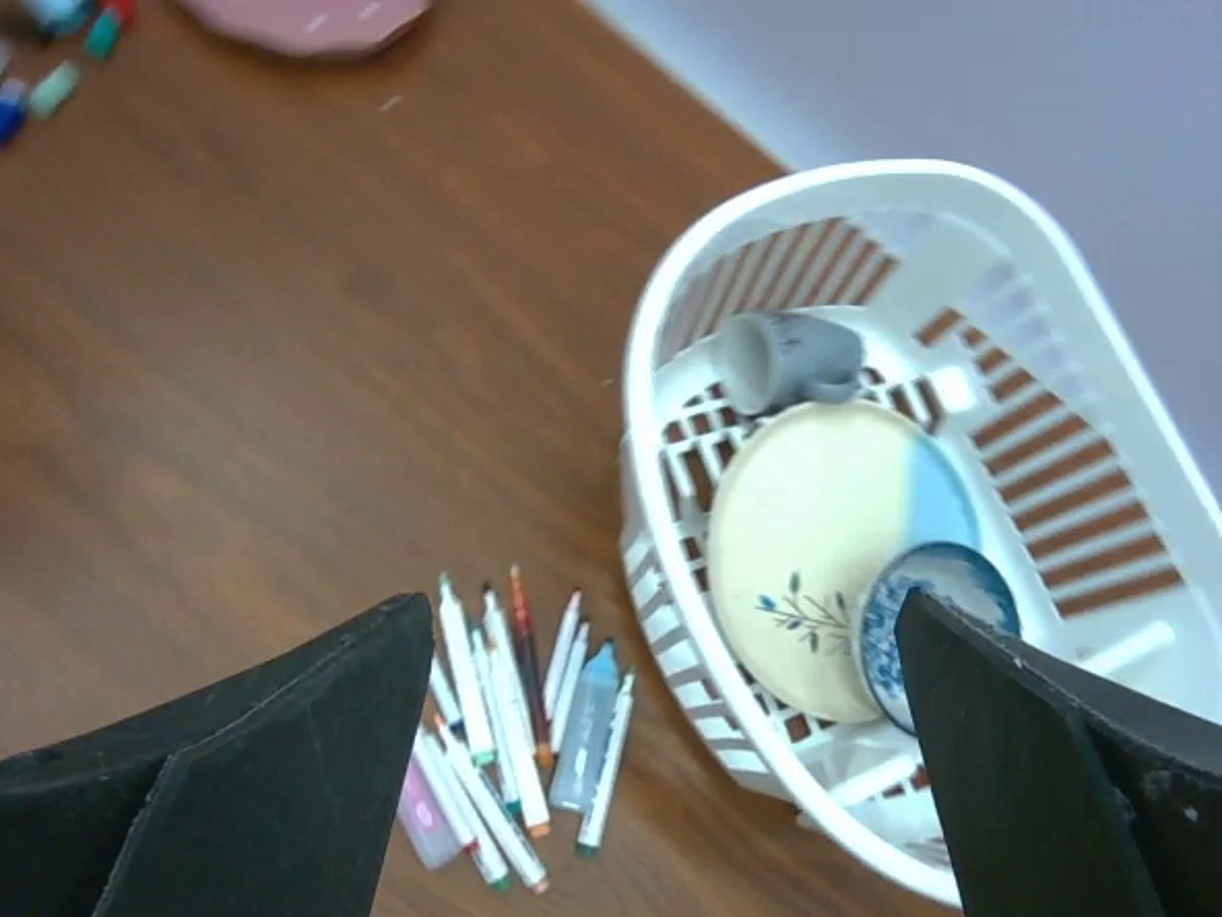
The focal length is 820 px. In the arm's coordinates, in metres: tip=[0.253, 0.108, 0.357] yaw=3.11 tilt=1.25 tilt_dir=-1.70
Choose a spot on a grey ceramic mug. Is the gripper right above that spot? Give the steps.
Grey ceramic mug: pixel (789, 356)
Going straight down, the gripper lands at: (504, 744)
Offset right in the image ≈ 0.160 m
Offset up in the image ≈ 0.240 m
Image right, in the arm's axes = (cos(yaw), sin(yaw)) = (cos(3.11), sin(3.11)) = (-1.000, 0.032)
Image up, in the arm's axes = (-sin(yaw), cos(yaw)) = (-0.032, -1.000)
Move = offset right × image right + offset up × image up = 0.160 × (-1.000, 0.032) + 0.240 × (-0.032, -1.000) = (-0.168, -0.235) m
New position = tip + move = (0.253, 0.108) + (-0.168, -0.235) = (0.085, -0.127) m
Distance to move = √((-0.168)² + (-0.235)²) = 0.289 m
Lined up (within 0.02 m)? 0.289 ≥ 0.02, so no
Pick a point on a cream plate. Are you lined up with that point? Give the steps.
Cream plate: pixel (820, 558)
Going straight down, the gripper lands at: (504, 744)
Offset right in the image ≈ 0.189 m
Offset up in the image ≈ 0.116 m
Image right, in the arm's axes = (cos(yaw), sin(yaw)) = (cos(3.11), sin(3.11)) = (-1.000, 0.032)
Image up, in the arm's axes = (-sin(yaw), cos(yaw)) = (-0.032, -1.000)
Move = offset right × image right + offset up × image up = 0.189 × (-1.000, 0.032) + 0.116 × (-0.032, -1.000) = (-0.193, -0.110) m
New position = tip + move = (0.253, 0.108) + (-0.193, -0.110) = (0.060, -0.002) m
Distance to move = √((-0.193)² + (-0.110)²) = 0.222 m
Lined up (within 0.02 m)? 0.222 ≥ 0.02, so no
